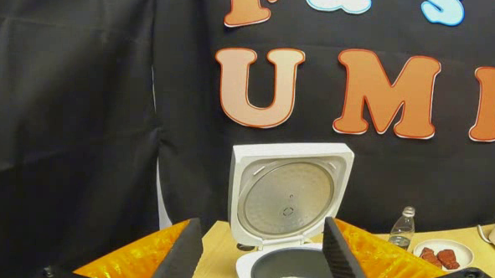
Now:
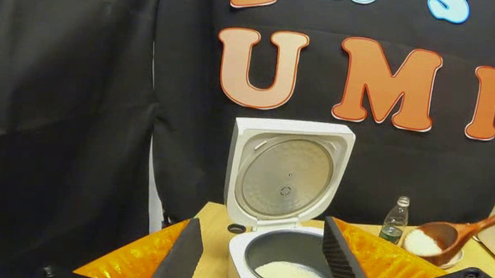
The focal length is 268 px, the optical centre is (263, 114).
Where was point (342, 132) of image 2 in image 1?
[340, 152]
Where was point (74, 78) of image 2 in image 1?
[76, 107]
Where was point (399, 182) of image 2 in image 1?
[405, 191]
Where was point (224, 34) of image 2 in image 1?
[220, 55]
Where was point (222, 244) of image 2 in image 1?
[229, 262]
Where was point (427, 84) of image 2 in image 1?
[427, 90]
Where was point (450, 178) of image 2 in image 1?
[457, 183]
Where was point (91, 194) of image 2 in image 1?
[101, 218]
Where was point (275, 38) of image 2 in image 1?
[271, 55]
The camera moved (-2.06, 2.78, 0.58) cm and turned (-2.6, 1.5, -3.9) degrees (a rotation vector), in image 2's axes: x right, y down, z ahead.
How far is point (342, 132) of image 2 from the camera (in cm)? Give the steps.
Same point in image 1: (340, 152)
Lens distortion: too large to triangulate
Estimated depth: about 46.3 cm
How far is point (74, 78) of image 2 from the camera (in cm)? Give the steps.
Same point in image 1: (76, 107)
Lens distortion: too large to triangulate
Estimated depth: about 62.9 cm
